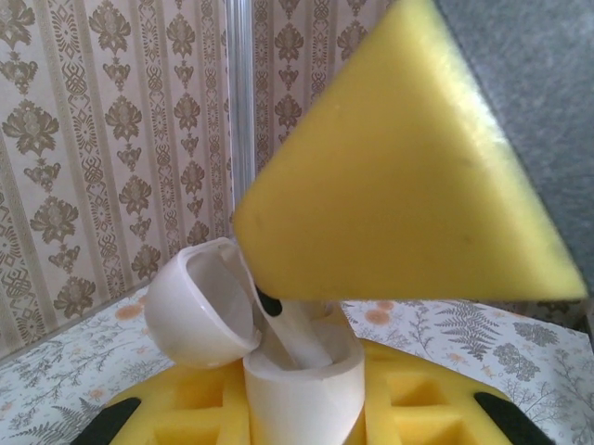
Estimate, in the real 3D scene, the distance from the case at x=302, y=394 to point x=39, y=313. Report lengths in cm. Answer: Roughly 64.4 cm.
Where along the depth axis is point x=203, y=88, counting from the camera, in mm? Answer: It's 738 mm away.
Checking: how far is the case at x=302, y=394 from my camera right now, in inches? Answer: Maybe 2.1 in.
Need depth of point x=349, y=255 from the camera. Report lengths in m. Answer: Point x=349, y=255 sits about 0.042 m away.
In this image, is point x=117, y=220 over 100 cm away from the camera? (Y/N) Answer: N
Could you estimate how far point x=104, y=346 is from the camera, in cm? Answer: That's 51.8 cm.
